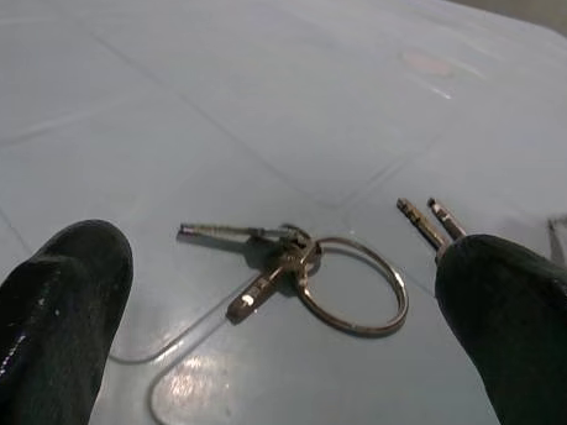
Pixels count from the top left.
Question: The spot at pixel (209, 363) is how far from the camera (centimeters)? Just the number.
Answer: 13.6

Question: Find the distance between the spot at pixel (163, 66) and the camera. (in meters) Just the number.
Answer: 0.290

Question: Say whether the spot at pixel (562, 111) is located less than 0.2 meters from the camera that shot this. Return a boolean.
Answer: false

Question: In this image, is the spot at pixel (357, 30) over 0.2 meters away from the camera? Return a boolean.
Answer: true

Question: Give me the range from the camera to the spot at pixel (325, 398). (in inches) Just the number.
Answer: 5.5

